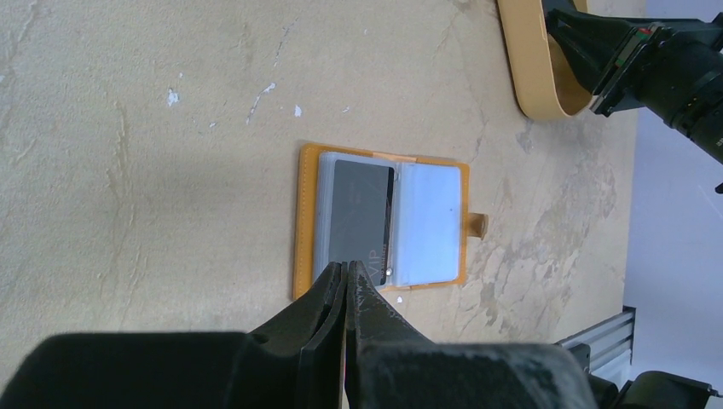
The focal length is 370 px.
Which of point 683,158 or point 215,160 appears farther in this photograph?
point 683,158

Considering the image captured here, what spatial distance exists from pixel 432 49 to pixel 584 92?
204mm

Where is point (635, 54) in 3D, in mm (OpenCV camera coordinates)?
(213, -122, 287)

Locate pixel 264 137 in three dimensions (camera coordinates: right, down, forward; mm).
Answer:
(-61, -42, 217)

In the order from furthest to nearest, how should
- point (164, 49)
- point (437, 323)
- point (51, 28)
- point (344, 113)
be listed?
point (437, 323)
point (344, 113)
point (164, 49)
point (51, 28)

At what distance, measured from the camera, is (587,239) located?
510mm

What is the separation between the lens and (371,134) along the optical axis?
0.266 metres

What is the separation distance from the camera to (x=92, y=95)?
166mm

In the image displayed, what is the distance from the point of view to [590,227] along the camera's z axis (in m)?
0.516

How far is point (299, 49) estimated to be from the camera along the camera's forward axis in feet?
0.744

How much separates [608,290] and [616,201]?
142mm

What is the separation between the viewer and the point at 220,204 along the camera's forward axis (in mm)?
204

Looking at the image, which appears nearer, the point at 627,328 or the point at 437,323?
the point at 437,323

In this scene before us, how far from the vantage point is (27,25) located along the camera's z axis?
0.152m

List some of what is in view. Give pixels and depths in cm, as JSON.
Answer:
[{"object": "card holder", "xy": [305, 231], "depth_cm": 23.2}]

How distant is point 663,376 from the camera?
14.80 inches

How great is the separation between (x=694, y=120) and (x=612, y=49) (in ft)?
0.274

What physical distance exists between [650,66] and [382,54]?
0.219 metres
